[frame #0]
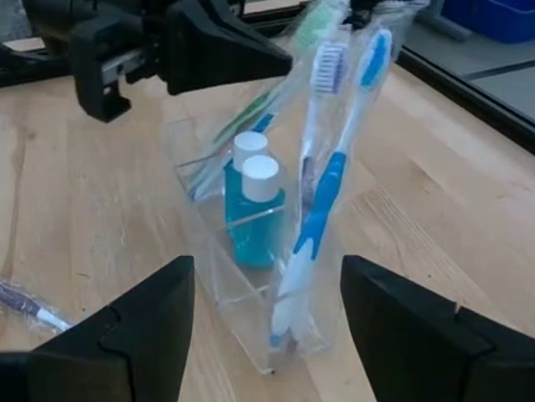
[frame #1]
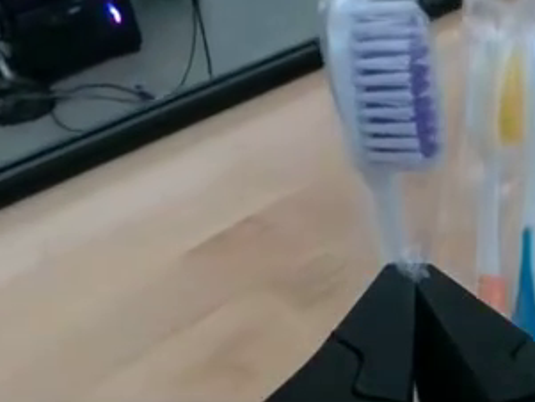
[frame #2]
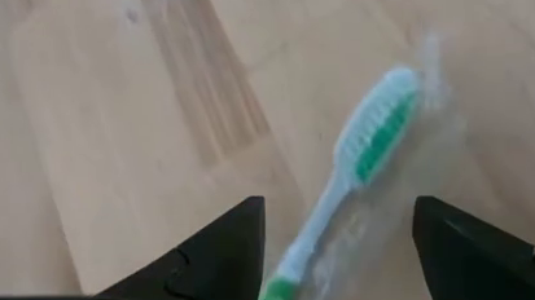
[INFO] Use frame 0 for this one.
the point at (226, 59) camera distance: 25 cm
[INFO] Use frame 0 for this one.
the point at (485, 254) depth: 33 cm
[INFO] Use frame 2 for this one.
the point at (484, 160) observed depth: 10 cm
